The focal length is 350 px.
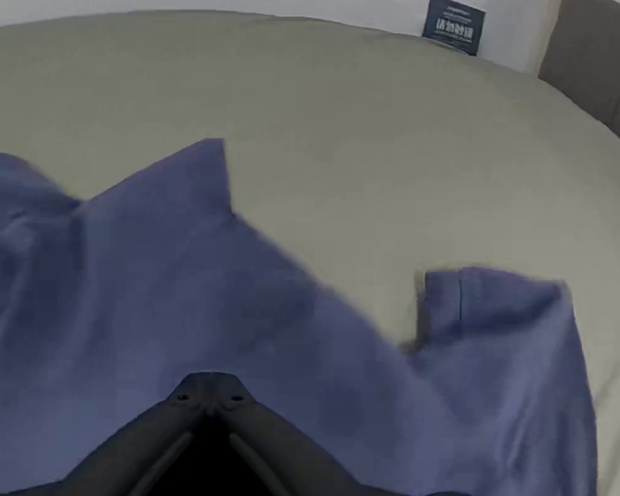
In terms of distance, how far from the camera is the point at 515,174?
14.54 inches

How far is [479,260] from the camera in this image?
0.263 meters

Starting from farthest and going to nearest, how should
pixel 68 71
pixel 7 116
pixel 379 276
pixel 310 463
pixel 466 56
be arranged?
pixel 466 56 > pixel 68 71 > pixel 7 116 > pixel 379 276 > pixel 310 463

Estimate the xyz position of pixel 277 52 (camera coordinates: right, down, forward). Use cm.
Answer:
(-3.7, -29.6, 48.3)

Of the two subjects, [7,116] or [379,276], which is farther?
[7,116]

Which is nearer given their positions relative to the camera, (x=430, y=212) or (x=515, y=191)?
(x=430, y=212)

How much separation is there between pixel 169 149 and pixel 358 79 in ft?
1.008

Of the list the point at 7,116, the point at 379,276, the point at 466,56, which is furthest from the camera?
the point at 466,56

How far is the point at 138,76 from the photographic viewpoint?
0.358 m

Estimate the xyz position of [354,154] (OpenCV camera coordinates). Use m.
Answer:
(0.043, -0.085, 0.318)

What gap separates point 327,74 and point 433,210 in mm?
267

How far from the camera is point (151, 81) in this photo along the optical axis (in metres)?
0.352

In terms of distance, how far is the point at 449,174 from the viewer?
33.3 centimetres

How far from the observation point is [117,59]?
0.389 meters

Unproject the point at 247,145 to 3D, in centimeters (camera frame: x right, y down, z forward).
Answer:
(-5.3, -9.0, 29.6)

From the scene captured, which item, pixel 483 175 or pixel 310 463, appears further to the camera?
pixel 483 175

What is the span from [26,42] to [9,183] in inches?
20.07

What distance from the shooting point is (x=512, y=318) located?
0.751 ft

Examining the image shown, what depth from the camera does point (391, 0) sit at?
0.742 metres

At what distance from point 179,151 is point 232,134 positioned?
0.181 ft

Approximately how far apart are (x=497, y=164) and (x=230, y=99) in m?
0.312

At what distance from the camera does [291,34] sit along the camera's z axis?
57.1cm

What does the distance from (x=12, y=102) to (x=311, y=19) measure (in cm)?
65.9
